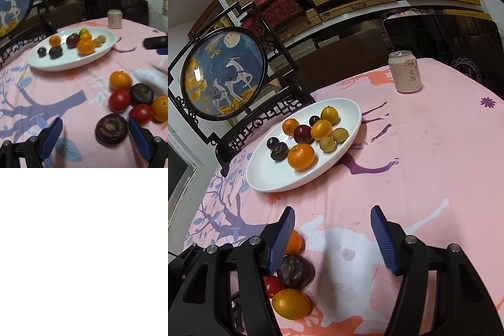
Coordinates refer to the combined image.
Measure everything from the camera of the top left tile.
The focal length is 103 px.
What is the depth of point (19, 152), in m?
0.06
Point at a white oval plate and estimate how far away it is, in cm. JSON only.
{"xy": [63, 63], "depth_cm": 17.2}
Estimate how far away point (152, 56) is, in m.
0.23
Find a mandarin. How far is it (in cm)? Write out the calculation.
Pixel: (121, 80)
Endpoints: (109, 81), (132, 80)
Apparent size = sqrt((132 - 109)^2 + (81 - 80)^2) = 23 px
Real size ≈ 3.5 cm
Depth = focal length * real size / apparent size = 103 * 3.5 / 23 = 15.7 cm
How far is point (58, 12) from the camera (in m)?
0.79
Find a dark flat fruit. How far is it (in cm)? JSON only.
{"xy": [141, 94], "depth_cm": 13.7}
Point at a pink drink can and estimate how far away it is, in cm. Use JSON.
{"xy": [115, 18], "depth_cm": 35.6}
